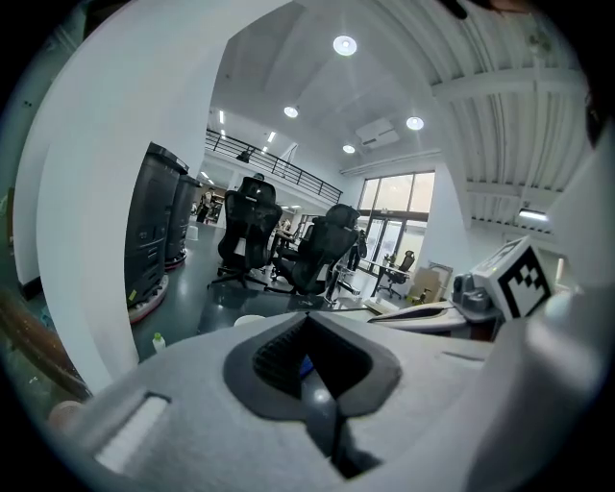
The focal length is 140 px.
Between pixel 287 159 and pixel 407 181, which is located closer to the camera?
pixel 407 181

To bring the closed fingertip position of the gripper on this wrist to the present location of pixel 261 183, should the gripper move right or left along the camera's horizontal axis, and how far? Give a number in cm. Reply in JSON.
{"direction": "left", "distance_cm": 36.3}

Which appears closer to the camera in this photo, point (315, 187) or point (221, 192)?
point (221, 192)

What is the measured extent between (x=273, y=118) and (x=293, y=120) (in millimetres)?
801

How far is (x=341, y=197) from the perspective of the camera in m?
7.221

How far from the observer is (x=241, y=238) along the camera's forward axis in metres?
1.209

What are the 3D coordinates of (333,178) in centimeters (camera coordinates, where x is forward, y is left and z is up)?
(690.4, -136.8, 330.0)

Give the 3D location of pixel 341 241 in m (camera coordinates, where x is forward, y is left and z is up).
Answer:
(1.156, -0.282, 0.013)

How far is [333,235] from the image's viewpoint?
1114 mm

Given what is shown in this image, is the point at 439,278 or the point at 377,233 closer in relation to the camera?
the point at 439,278

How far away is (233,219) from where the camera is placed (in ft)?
3.813

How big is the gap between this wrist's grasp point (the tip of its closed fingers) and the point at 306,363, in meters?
0.205

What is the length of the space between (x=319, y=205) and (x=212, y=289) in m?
6.598

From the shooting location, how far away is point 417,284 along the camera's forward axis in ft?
11.655

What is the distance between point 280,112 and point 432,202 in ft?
20.364

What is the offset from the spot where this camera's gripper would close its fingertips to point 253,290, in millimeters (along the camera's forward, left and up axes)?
(387, 204, -120)

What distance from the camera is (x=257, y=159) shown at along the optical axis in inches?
208.79

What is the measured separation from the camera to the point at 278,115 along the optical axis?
4.432m

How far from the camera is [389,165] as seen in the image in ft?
17.497

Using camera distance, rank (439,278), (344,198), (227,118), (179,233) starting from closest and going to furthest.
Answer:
(179,233) → (439,278) → (227,118) → (344,198)

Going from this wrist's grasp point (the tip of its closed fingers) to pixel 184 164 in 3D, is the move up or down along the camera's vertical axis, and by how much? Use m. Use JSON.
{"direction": "up", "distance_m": 0.553}

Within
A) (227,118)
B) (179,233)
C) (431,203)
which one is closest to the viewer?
(179,233)

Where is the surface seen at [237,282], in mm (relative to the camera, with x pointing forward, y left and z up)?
(1515, 780, -450)

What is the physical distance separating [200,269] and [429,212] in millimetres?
6119

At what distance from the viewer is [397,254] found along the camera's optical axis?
15.714 feet

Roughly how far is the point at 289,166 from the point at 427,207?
225.20 inches

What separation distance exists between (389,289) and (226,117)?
27.501ft
